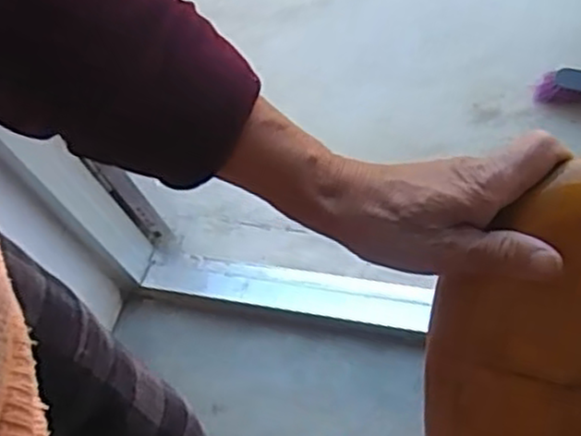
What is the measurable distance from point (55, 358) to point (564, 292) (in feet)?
1.281

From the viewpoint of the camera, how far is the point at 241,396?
1171 mm

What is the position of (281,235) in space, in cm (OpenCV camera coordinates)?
(-1.2, 2.9, 130.6)

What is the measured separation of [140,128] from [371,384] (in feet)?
2.805

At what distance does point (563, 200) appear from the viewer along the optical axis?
33.5cm

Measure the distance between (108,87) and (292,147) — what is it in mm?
86

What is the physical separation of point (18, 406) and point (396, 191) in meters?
0.245

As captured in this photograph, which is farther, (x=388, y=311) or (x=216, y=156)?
(x=388, y=311)

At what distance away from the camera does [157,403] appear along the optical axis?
68.8cm

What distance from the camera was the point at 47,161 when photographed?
41.00 inches

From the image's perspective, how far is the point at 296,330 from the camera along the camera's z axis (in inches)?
47.43

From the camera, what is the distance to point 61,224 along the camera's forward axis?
1.110 m

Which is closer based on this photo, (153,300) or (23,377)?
(23,377)

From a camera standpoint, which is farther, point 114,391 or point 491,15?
point 491,15

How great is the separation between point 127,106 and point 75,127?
0.033 meters

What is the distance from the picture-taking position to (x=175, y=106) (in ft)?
1.085

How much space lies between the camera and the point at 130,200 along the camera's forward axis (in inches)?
47.51

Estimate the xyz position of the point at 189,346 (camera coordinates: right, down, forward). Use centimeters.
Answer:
(-15.9, 21.0, 123.1)

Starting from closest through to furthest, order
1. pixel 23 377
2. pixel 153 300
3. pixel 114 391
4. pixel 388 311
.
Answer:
1. pixel 23 377
2. pixel 114 391
3. pixel 388 311
4. pixel 153 300

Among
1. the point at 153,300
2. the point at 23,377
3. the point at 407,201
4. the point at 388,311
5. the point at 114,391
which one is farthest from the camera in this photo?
the point at 153,300

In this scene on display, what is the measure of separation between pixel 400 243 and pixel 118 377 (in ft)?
1.190

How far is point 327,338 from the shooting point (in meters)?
1.179

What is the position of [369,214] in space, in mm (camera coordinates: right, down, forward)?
(38, -2, 334)
